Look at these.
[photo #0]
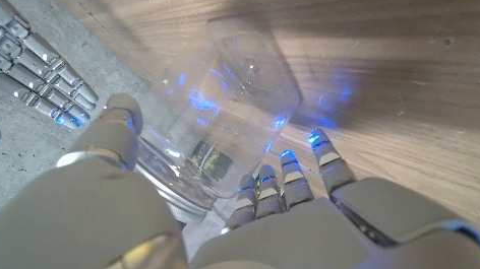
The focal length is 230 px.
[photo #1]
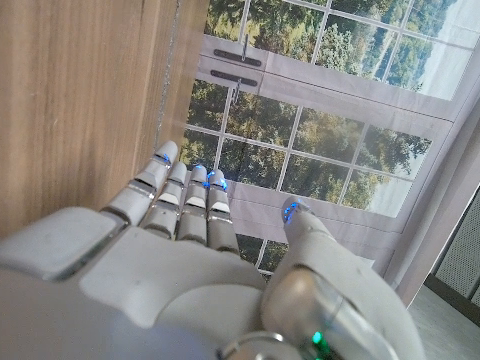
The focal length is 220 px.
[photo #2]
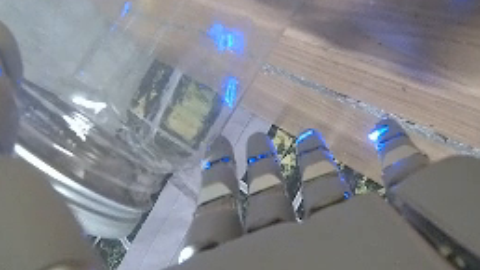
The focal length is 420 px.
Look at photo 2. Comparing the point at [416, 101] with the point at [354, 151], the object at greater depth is the point at [354, 151].
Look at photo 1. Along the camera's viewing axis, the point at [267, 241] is 0.71 m out.
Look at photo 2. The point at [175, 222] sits 0.74 m from the camera.
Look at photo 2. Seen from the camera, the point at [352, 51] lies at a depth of 0.23 m.
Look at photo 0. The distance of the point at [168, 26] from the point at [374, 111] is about 0.23 m.
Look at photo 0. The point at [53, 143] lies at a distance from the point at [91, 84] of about 0.20 m.
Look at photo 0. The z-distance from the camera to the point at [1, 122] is 0.65 m.
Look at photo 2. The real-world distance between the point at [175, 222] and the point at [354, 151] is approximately 0.39 m.
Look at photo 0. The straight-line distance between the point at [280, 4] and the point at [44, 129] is 0.81 m.
